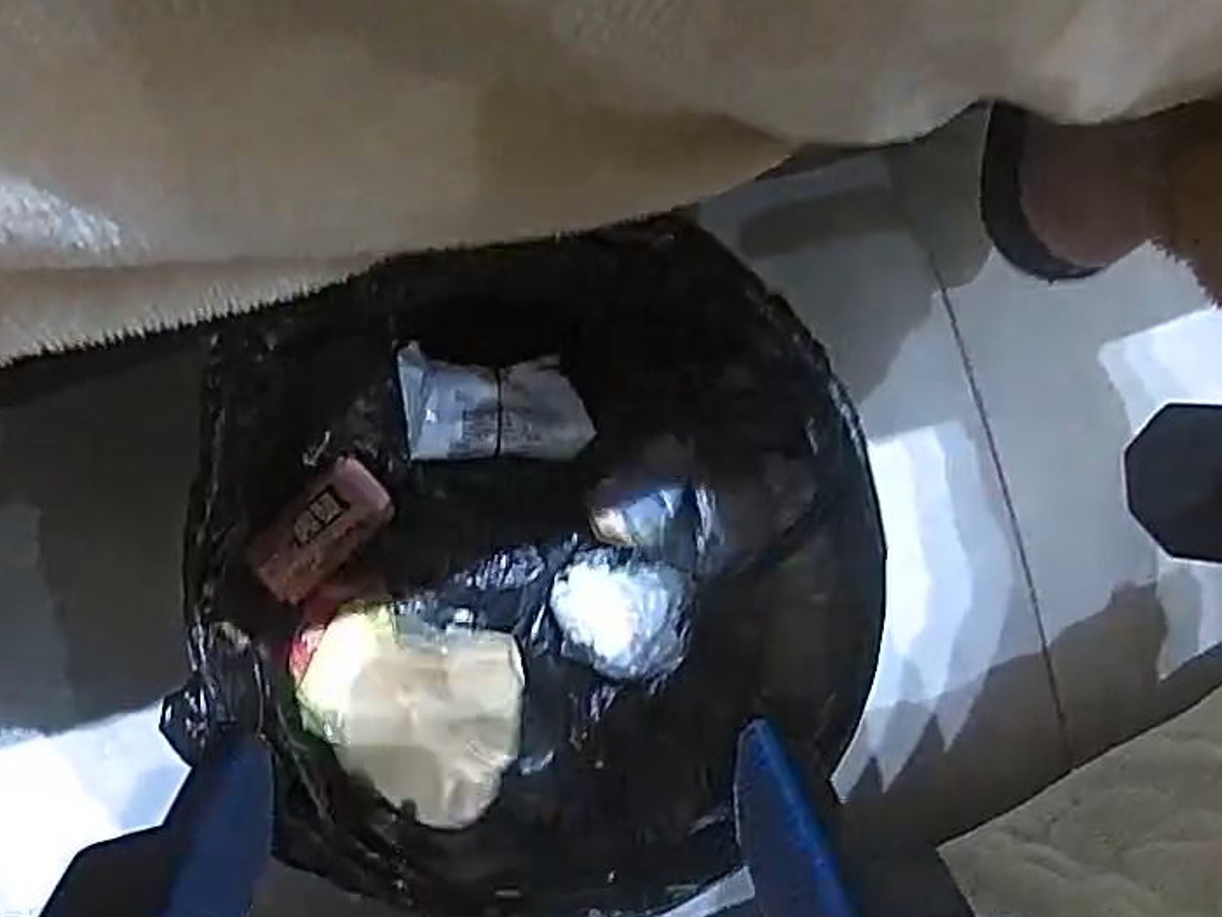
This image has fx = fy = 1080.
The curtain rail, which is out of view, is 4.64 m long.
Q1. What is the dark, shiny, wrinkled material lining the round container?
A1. A black plastic bin bag

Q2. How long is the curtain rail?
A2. The curtain rail is 4.64 m long.

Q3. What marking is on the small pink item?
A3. A dark, box-like printed symbol

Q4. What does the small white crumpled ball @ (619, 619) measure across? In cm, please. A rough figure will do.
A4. 6

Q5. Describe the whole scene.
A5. The camera looks down into an open bin that holds several pieces of rubbish, with two blue gripper tips at the bottom edge. A fuzzy beige fabric hangs across the top. A pale tiled floor with patches of bright light and shadow surrounds the bin.

